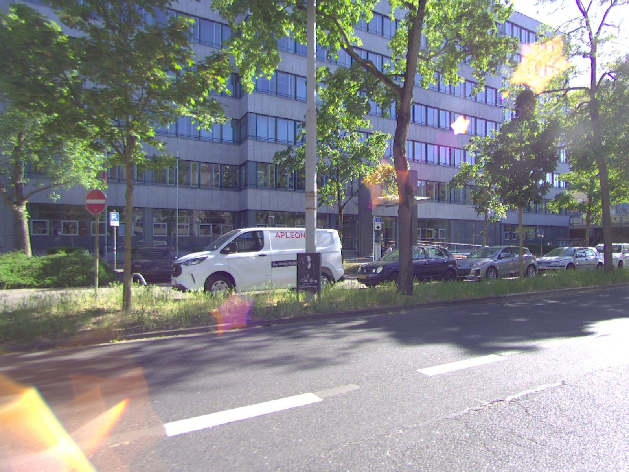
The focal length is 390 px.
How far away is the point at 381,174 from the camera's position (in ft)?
76.1

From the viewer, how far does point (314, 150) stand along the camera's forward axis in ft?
31.6

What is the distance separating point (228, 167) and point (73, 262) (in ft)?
67.2

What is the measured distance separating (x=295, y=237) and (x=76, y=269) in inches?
400

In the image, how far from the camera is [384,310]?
9.12 meters

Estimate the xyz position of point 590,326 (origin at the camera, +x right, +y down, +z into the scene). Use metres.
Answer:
(4.99, 1.57, 6.82)

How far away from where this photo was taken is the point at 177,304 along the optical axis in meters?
8.72

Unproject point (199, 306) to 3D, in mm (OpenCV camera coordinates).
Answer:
(-2537, 1486, 8622)

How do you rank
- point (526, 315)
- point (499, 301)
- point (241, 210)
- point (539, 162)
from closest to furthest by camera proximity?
point (526, 315)
point (499, 301)
point (539, 162)
point (241, 210)

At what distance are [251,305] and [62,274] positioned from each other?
1125 cm

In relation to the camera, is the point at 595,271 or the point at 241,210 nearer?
the point at 595,271

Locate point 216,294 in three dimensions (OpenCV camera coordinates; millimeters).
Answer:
(-2295, 1318, 9125)

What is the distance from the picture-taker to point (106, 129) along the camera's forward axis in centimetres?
822

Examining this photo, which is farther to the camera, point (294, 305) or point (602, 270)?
point (602, 270)

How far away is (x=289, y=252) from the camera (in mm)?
11163

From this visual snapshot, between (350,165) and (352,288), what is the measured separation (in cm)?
1255

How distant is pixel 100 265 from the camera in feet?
56.6

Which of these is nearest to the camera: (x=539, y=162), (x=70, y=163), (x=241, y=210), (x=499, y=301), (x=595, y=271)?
(x=499, y=301)

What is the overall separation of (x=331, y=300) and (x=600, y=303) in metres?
6.94

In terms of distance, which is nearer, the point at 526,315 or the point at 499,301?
the point at 526,315

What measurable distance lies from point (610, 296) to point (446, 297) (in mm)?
4955

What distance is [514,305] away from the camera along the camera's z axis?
389 inches

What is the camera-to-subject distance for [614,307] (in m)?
9.04
